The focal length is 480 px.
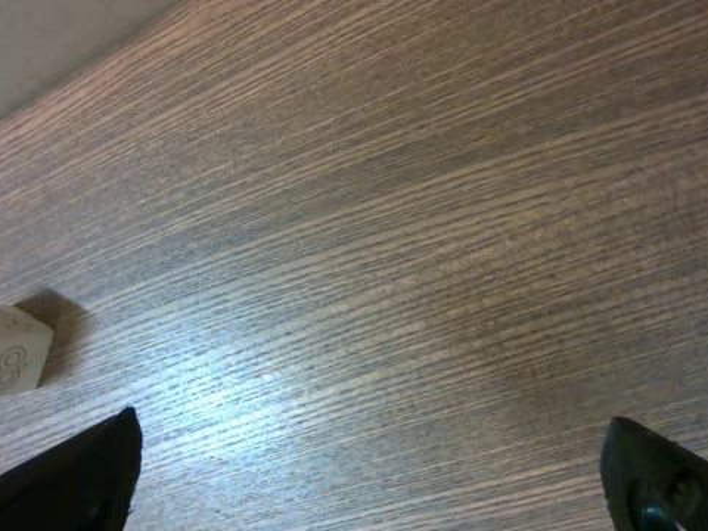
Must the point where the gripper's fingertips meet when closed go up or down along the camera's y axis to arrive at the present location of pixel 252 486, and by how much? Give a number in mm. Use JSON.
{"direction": "down", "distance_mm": 47}

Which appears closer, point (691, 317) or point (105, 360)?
point (691, 317)

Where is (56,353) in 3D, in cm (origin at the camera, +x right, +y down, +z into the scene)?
(-12.7, 3.7, 20.8)

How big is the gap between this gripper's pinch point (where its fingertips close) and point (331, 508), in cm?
8.9

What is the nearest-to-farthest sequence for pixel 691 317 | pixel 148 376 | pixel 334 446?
pixel 691 317, pixel 334 446, pixel 148 376

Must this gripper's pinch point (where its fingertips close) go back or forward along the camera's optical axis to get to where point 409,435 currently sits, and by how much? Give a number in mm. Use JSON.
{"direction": "forward", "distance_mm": 66}

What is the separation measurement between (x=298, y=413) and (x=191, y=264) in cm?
7.1

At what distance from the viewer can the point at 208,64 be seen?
0.192 metres

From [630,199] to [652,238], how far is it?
0.044 ft

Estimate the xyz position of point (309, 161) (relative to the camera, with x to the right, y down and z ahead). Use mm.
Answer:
(-16, -38, 177)

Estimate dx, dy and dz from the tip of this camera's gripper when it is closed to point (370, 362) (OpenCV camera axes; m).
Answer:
(0.003, -0.001, 0.071)

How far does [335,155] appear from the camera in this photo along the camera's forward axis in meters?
0.174

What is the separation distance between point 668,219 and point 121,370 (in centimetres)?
20.6

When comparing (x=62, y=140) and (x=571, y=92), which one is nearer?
(x=571, y=92)

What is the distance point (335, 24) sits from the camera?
0.579ft

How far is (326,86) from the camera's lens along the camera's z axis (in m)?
0.176

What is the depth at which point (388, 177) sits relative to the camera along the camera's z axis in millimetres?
168

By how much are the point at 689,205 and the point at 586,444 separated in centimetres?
7.9

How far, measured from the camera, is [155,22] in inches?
7.89

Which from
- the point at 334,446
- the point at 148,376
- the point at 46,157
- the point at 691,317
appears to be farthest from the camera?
the point at 46,157

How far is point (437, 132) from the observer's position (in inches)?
6.42

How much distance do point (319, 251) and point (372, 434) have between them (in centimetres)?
6.7

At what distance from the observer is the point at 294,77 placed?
18.0cm

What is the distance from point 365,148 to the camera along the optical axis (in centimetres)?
17.1

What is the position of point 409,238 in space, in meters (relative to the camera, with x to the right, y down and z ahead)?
(0.019, -0.009, 0.164)

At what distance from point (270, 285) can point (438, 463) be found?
0.086 m

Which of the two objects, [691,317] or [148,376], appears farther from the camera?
[148,376]
